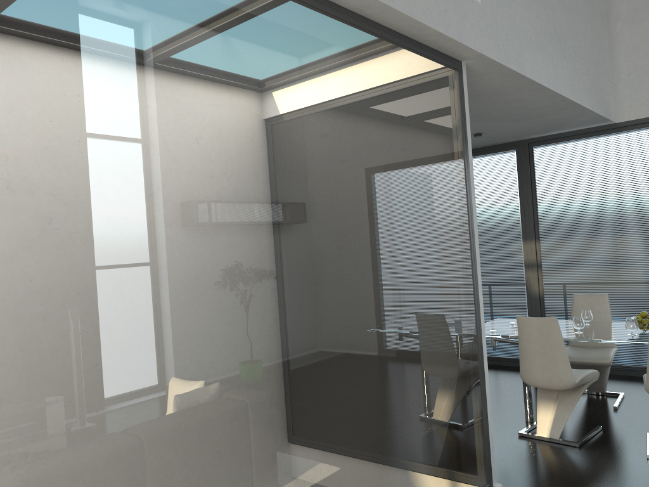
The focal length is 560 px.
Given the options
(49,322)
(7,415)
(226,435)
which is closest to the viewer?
(7,415)

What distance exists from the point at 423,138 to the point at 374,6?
78 centimetres

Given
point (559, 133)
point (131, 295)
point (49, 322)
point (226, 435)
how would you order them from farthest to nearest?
point (559, 133) > point (226, 435) > point (131, 295) > point (49, 322)

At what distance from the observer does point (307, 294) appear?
2.31 m

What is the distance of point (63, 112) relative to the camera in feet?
5.16

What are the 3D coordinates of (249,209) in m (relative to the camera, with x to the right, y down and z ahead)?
(-0.28, -0.13, 2.09)

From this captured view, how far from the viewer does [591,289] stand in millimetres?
6213

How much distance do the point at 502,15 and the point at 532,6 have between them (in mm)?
641

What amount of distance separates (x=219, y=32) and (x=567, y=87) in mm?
3665

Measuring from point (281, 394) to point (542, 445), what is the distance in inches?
114

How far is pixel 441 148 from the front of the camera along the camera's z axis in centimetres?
327

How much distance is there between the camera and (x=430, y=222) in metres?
3.12

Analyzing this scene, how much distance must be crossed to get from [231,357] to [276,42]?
124 centimetres

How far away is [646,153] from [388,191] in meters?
4.34

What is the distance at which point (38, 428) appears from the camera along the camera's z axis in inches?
58.0

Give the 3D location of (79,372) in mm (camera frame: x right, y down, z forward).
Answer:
(-681, 359, 1564)

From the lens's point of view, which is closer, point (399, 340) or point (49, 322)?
point (49, 322)

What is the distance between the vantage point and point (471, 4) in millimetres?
3338

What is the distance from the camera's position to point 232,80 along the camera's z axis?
2.07 metres

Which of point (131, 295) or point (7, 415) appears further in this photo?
point (131, 295)

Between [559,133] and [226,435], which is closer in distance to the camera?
[226,435]

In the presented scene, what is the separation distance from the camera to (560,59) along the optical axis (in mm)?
4621

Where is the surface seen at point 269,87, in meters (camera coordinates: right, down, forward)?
(-0.22, -0.61, 2.21)
